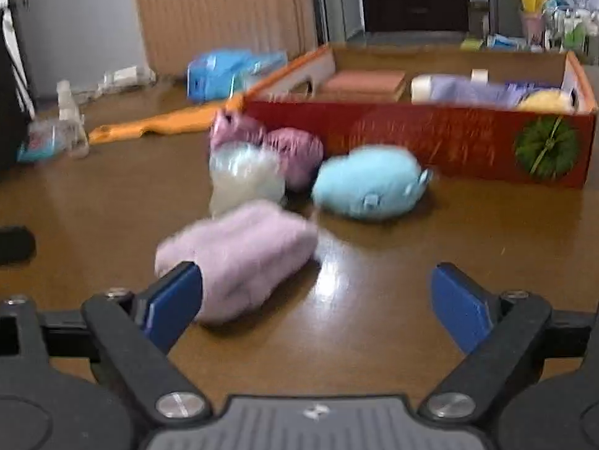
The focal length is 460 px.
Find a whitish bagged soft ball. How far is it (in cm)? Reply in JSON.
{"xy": [246, 176], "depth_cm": 34.0}
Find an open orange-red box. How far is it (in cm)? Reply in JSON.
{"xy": [441, 136], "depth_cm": 38.0}
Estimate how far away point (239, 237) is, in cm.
28.0
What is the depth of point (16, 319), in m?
0.07
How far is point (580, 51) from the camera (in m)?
1.86
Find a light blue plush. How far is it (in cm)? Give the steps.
Position in the image: (367, 181)
Edge pixels: (317, 176), (427, 189)
Apparent size = √((427 − 317)² + (189 − 176)²) = 111 px
True size ≈ 8.7 cm
Depth = focal length × true size ÷ apparent size = 460 × 8.7 ÷ 111 = 36.1 cm
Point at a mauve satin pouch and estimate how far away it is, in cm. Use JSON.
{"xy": [293, 152], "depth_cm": 39.3}
